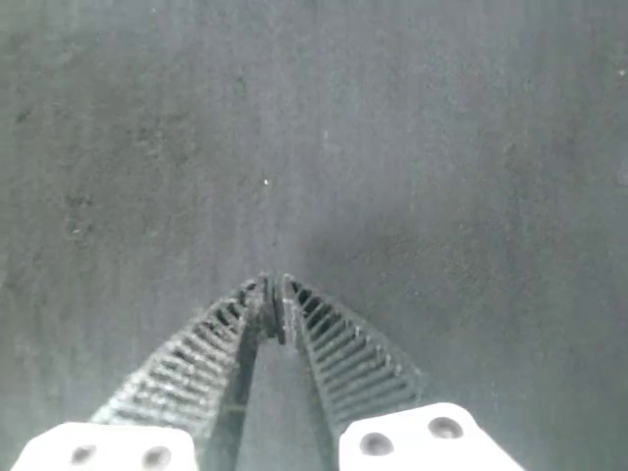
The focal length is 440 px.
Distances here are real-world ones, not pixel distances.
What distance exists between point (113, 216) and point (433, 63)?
0.116 metres

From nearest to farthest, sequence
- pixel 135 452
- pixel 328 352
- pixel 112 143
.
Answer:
pixel 135 452
pixel 328 352
pixel 112 143

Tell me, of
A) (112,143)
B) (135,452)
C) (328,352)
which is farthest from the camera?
(112,143)

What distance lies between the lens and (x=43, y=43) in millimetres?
143

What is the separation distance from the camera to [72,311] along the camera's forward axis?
5.85 inches

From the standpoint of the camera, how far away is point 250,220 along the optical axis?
0.148 metres

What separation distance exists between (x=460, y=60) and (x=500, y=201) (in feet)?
0.158

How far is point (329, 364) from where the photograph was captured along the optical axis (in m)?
0.094

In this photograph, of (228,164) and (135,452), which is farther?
(228,164)

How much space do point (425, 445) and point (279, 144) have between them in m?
0.101

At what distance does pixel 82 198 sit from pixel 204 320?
0.232 feet

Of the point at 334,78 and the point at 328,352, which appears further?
the point at 334,78

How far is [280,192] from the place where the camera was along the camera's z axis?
14.7 cm

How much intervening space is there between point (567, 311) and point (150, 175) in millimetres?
147

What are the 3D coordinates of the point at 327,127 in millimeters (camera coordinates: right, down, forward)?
(6, -33, 146)

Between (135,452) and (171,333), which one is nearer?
(135,452)

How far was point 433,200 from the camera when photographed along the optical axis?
14.9 centimetres

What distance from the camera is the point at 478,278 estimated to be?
15.1cm

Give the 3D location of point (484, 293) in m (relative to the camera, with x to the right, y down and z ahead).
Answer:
(0.059, 0.022, 0.151)

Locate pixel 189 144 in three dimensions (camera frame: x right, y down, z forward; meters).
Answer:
(-0.039, -0.027, 0.146)

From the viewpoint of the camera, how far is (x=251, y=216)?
5.81 inches

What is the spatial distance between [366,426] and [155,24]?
0.133 metres

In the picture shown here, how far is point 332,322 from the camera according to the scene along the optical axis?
0.109m
